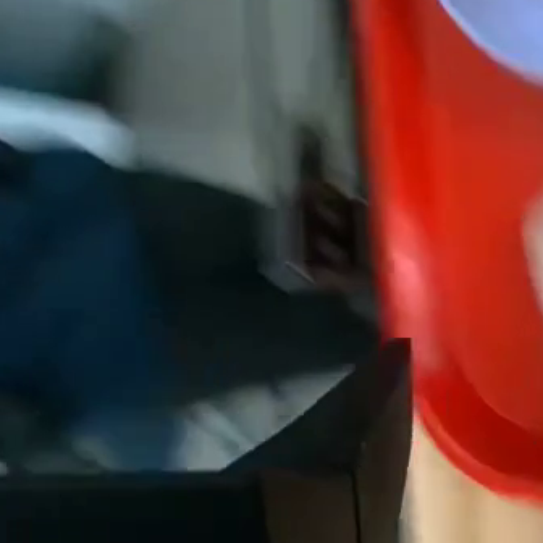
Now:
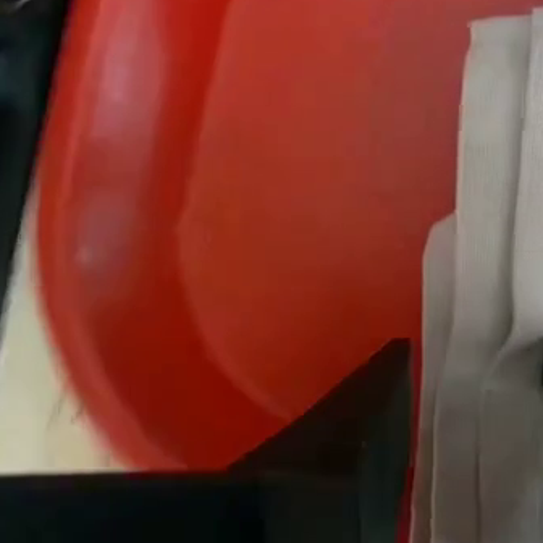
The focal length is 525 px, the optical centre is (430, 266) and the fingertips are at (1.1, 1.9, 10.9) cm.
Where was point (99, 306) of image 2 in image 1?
[435, 398]
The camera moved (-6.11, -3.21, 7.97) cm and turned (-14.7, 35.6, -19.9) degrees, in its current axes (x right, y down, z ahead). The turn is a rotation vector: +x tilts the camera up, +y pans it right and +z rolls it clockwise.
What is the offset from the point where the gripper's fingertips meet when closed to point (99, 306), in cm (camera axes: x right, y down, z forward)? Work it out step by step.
Same point in image 1: (435, 398)
Lens distortion: small
Without the rotation = (435, 398) rotated by (14.7, -35.6, 19.9) degrees = (39, 199)
Disparity in y = 199 - 306 = -107 px
Pixels from centre = 199 - 266 = -67 px
Depth = (focal length * move down - pixels from centre * move ahead) / disparity = (525 * (-3.21) - (-67) * 7.97) / (-107) = (-1685.25 - (-533.99)) / (-107) = -1151.26 / (-107) = 10.8 cm
Right of the camera = (x - centre x) * depth / focal length = (99 - 430) * 10.8 / 525 = -6.8 cm
Down from the camera = (y - centre y) * depth / focal length = (306 - 266) * 10.8 / 525 = 0.8 cm
From the fingertips = (right, down, depth) - fingertips = (-6.8, 0.8, 10.8) - (1.1, 1.9, 10.9) = (-7.9, -1.1, -0.1) cm
Is that point where the fingertips would close? no
